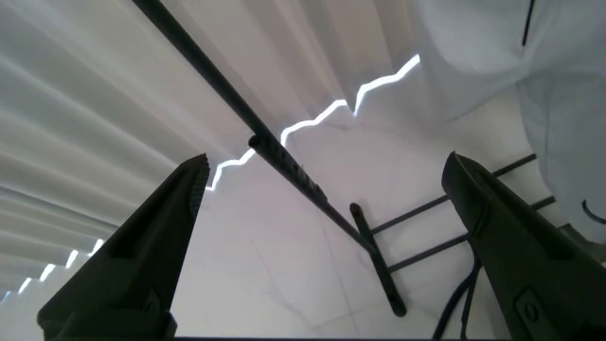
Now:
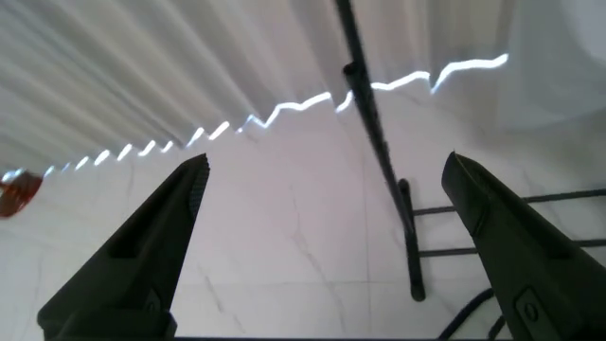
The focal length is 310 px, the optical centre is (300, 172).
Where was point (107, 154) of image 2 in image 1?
[52, 267]
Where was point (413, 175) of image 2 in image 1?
[361, 197]
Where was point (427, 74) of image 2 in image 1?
[344, 101]
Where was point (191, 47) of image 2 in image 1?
[114, 138]
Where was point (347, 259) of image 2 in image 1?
[326, 297]
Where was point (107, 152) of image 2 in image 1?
[51, 266]
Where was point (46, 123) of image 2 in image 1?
out of view
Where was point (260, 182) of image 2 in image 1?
[221, 246]
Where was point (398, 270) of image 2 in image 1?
[374, 292]
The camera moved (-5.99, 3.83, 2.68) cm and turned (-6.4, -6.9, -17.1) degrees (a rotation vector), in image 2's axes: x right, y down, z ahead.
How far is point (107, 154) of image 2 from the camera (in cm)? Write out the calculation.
Same point in image 1: (52, 267)
Lens distortion: small
With the camera's turn undone = (52, 267) rotated by (6.4, 6.9, 17.1) degrees = (101, 161)
Shift in y = 161 − 154 = 7 px, too small to triangulate
Estimated depth ≈ 190.8 cm
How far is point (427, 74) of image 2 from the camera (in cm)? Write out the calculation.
Same point in image 1: (344, 101)
Lens distortion: small
With the camera's turn undone = (344, 101) rotated by (6.4, 6.9, 17.1) degrees = (410, 84)
Shift in x = 410 − 427 = -17 px
Pixels from centre = 410 − 300 = 110 px
Depth = (focal length × move right − pixels from centre × move ahead) ÷ shift = (310 × (-5.99) − 110 × 2.68) ÷ (-17) = (-1856.9 − 294.8) ÷ (-17) = -2151.7 ÷ (-17) = 126.6 cm
